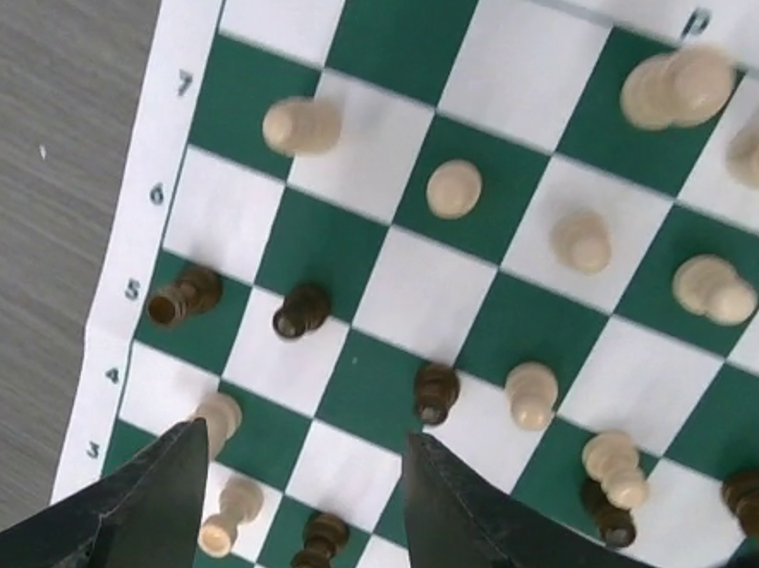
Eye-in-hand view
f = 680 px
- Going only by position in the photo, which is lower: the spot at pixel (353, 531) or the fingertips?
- The spot at pixel (353, 531).
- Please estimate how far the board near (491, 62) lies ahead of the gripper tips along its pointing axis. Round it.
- Approx. 11 cm.
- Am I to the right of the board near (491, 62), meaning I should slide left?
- nope
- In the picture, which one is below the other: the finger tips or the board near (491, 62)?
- The finger tips.
